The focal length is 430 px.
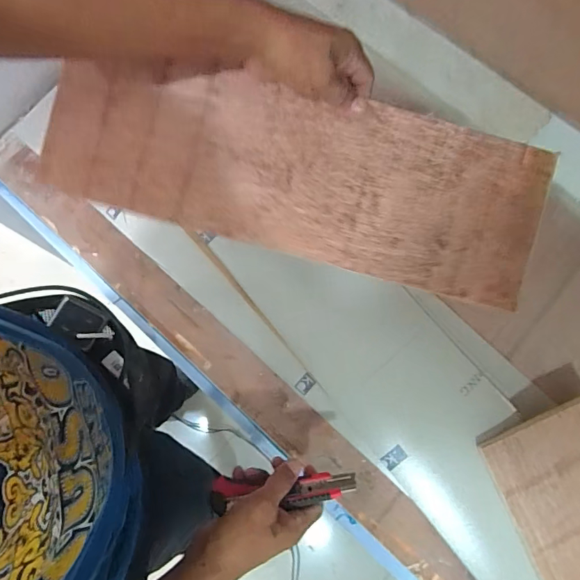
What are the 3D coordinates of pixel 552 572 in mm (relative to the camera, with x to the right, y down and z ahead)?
(299, 322, 485)

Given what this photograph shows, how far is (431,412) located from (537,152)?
326 millimetres

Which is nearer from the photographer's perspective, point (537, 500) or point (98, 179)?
point (98, 179)

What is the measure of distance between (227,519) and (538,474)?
1.215 ft

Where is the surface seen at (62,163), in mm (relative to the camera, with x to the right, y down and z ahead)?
(-224, -125, 418)

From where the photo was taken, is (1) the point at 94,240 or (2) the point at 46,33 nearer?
(2) the point at 46,33

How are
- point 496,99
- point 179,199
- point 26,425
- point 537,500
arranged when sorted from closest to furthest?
point 26,425, point 179,199, point 537,500, point 496,99

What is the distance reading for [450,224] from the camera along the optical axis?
16.98 inches

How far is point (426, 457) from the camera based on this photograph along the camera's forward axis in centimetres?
53.7

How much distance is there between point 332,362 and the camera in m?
0.581

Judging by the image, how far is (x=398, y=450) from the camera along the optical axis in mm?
542

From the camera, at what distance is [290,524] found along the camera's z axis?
42.2 cm

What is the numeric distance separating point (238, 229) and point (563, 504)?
19.40 inches

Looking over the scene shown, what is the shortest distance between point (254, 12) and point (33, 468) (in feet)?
1.226

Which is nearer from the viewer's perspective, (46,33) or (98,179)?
(46,33)

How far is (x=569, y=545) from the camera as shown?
1.611 feet

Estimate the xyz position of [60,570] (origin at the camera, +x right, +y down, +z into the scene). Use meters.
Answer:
(-0.161, 0.196, 0.298)

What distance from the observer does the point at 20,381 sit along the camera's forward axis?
0.929 feet

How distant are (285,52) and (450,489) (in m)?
0.521

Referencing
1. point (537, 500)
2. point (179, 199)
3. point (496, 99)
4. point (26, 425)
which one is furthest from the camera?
point (496, 99)

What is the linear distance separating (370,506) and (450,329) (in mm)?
254

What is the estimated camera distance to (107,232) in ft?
2.128

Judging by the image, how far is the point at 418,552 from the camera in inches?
21.24
